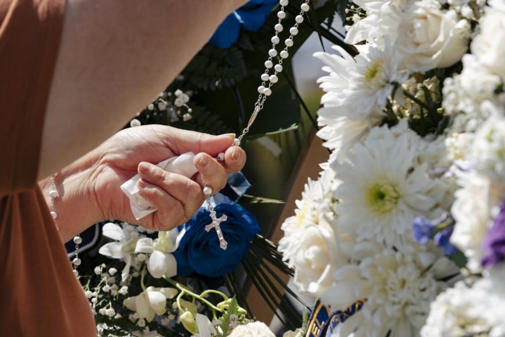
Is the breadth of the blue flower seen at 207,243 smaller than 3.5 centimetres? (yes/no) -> no
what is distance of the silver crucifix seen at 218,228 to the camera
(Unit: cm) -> approximately 65.4 centimetres
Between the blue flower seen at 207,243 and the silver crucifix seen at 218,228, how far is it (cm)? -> approximately 7.9 centimetres
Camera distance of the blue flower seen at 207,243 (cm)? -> approximately 73.0 centimetres
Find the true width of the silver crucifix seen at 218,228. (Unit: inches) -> approximately 0.7 inches
